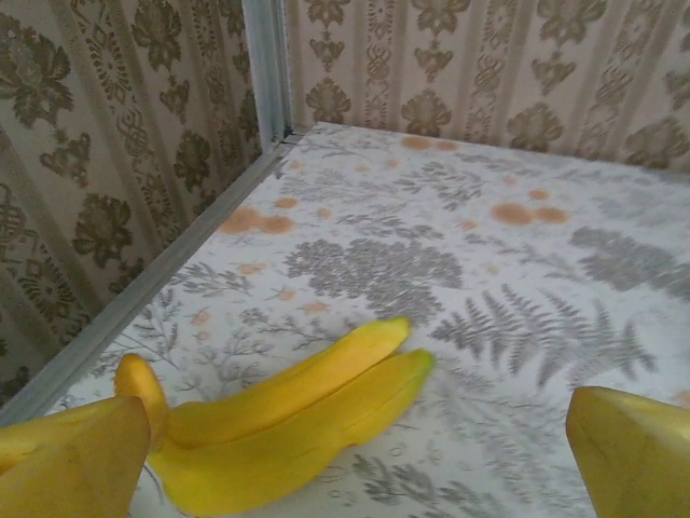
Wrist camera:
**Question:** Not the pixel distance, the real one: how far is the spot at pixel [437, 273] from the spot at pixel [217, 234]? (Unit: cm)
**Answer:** 21.3cm.

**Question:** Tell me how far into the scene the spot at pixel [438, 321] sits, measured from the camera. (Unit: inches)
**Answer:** 12.9in.

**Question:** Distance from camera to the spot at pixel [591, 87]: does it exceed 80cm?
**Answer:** No.

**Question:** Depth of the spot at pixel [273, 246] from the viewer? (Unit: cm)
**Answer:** 39.5cm.

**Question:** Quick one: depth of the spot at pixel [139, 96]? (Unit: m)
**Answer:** 0.395m.

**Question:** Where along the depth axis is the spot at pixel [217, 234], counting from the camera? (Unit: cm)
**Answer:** 40.9cm.

